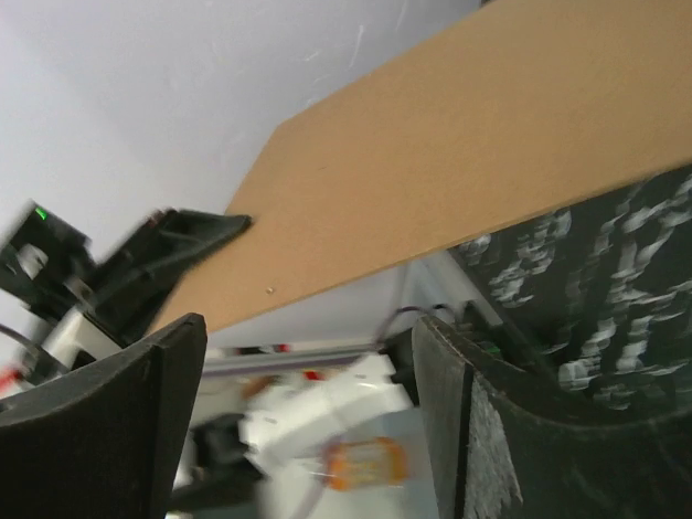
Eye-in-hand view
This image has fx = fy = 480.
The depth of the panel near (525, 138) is 203 mm.
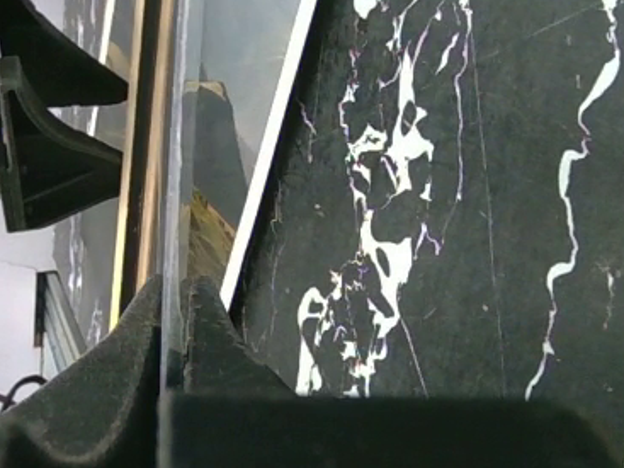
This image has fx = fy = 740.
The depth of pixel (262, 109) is 285 mm.
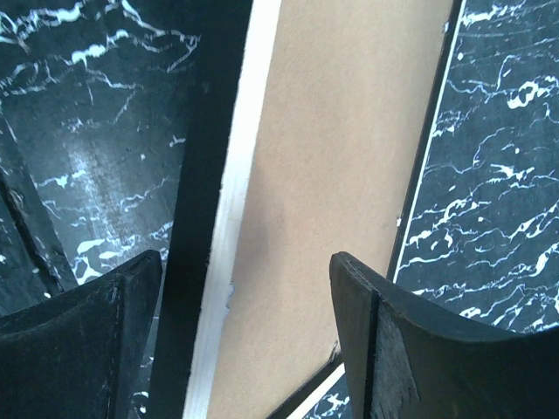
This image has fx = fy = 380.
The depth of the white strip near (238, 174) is 119 mm.
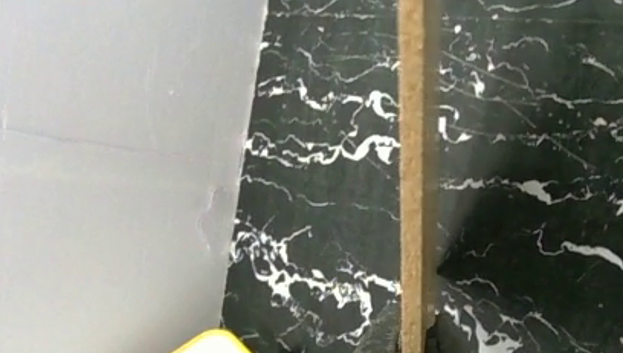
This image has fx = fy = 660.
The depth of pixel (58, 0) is 618 mm.
